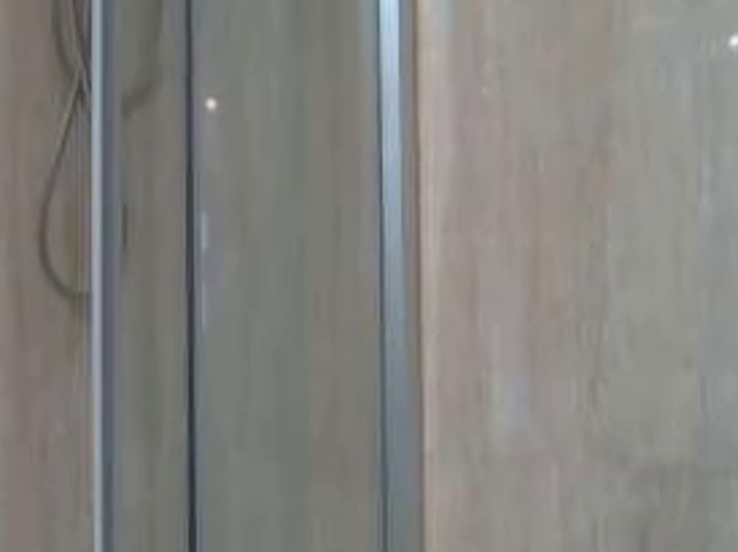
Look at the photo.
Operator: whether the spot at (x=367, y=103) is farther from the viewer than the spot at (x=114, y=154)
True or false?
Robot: true
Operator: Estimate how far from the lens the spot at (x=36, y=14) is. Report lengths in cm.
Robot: 127.7 cm
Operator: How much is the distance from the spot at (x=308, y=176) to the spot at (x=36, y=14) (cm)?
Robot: 52.9 cm
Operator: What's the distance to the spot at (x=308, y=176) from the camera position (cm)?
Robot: 104.3 cm
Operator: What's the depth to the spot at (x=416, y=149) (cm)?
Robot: 100.6 cm
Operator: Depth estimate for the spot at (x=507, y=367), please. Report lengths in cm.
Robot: 95.5 cm
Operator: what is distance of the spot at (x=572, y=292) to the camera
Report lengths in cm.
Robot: 93.1 cm
